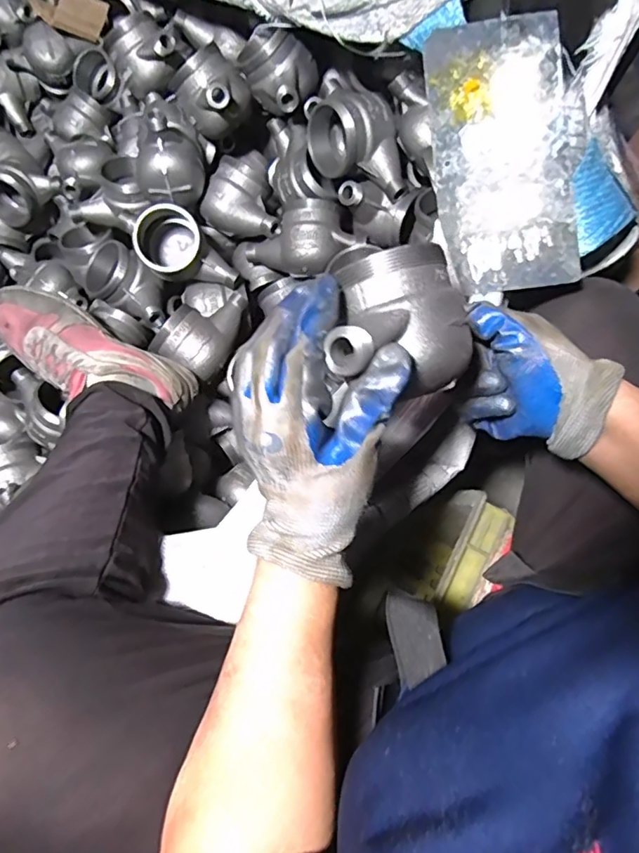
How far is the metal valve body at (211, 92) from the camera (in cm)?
63.9
